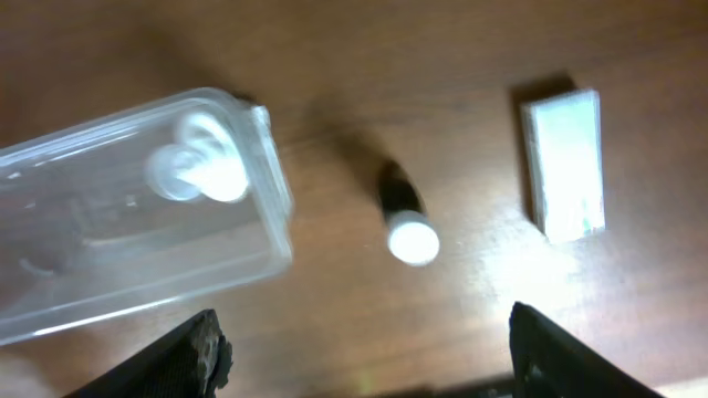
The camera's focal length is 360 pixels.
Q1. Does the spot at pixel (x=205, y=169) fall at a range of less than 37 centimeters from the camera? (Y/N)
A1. Y

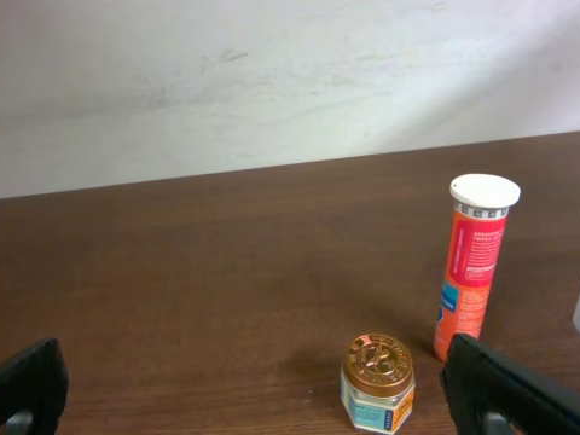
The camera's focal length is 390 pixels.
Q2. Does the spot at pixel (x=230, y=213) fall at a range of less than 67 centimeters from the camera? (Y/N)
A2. Y

